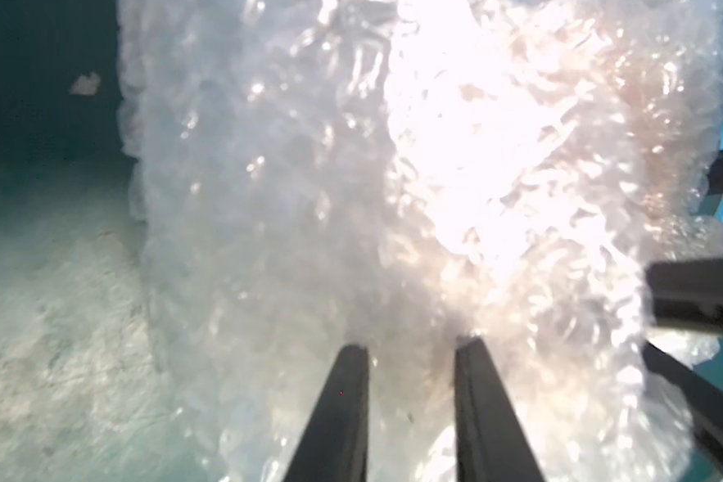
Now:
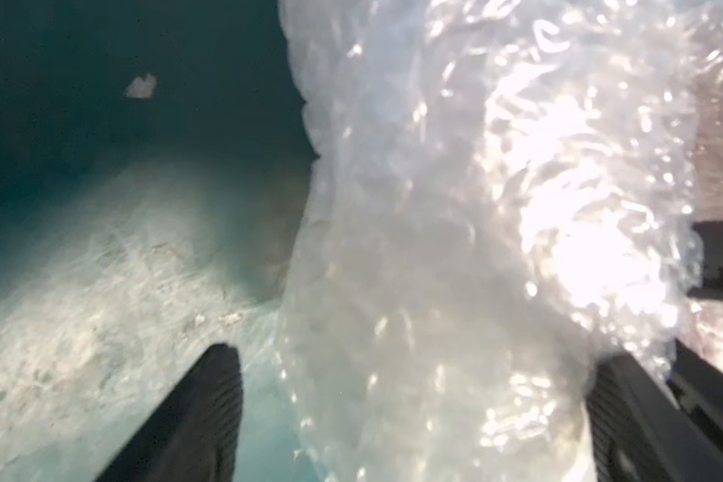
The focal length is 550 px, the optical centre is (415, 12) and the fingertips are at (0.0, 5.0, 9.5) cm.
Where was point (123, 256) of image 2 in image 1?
[70, 243]
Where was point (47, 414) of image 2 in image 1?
out of view
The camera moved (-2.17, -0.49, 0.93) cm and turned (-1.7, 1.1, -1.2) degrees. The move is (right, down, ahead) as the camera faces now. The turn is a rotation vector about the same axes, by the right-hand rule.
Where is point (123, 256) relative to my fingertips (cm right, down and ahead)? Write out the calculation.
Match in image 1: (70, 243)
Lens distortion: small
Without the rotation = (70, 243) rotated by (1.7, -1.1, 1.2) degrees = (55, 219)
Shift in x = 55 − 123 = -68 px
Pixels from centre = 55 − 415 = -360 px
Depth = (focal length × move right − pixels from centre × move ahead) / shift = (550 × (-2.17) − (-360) × 0.93) / (-68) = (-1193.5 − (-334.8)) / (-68) = -858.7 / (-68) = 12.6 cm
Right of the camera ≈ -6.7 cm
Down from the camera ≈ 5.2 cm
Offset = (right, down, depth) − fingertips = (-6.7, 5.2, 12.6) − (0.0, 5.0, 9.5) = (-6.7, 0.2, 3.1) cm
Between the fingers? no
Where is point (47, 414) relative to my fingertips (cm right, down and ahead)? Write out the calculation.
Match in image 1: out of view, so can't triangulate
Depth ≈ 12.1 cm
Right of the camera ≈ -8.2 cm
Down from the camera ≈ 8.3 cm
Offset = (right, down, depth) − fingertips = (-8.2, 8.3, 12.1) − (0.0, 5.0, 9.5) = (-8.2, 3.3, 2.6) cm
Between the fingers? no
